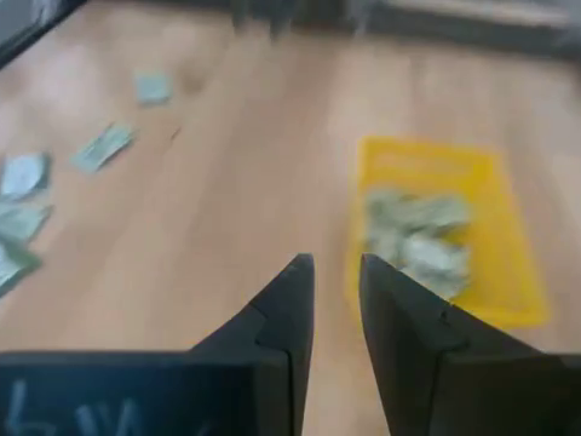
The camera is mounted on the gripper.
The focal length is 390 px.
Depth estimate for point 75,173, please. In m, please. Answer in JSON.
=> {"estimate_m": 0.348}
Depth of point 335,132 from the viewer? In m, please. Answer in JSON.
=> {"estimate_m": 0.409}
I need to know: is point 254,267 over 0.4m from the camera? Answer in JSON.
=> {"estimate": false}
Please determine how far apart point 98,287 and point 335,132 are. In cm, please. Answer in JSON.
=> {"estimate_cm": 26.4}
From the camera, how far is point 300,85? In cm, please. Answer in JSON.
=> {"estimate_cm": 46.6}
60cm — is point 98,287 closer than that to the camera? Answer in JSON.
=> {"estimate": true}
